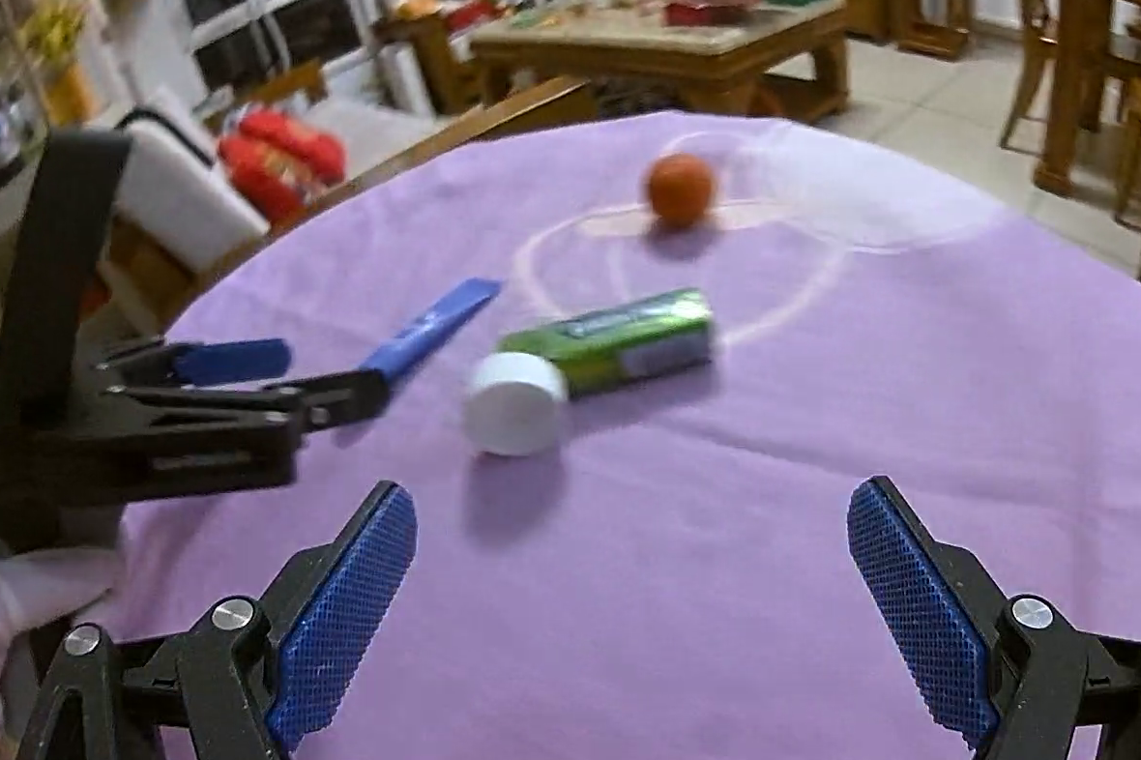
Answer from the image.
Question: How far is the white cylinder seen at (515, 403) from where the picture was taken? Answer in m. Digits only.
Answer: 0.208

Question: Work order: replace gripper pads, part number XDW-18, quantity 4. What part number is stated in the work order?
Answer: XDW-18

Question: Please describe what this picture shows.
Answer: The picture shows black and blue gripper jaws over a table with a purple cloth, on which rest a green container, a white round object and an orange ball-shaped object, with furniture in the background.

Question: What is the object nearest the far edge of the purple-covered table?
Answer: It is a round, orange object resembling a ball or a piece of fruit.

